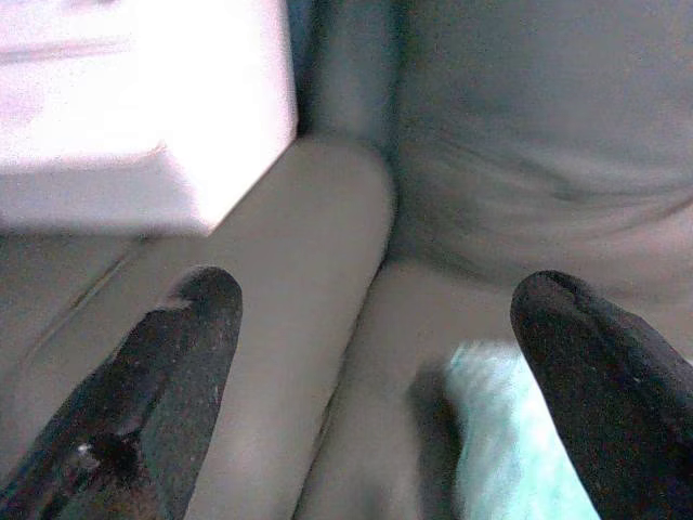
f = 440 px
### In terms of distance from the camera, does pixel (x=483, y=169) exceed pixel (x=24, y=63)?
yes

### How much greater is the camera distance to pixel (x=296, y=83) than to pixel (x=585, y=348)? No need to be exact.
about 68 cm

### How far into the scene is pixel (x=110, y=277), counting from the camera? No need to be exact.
about 43 cm

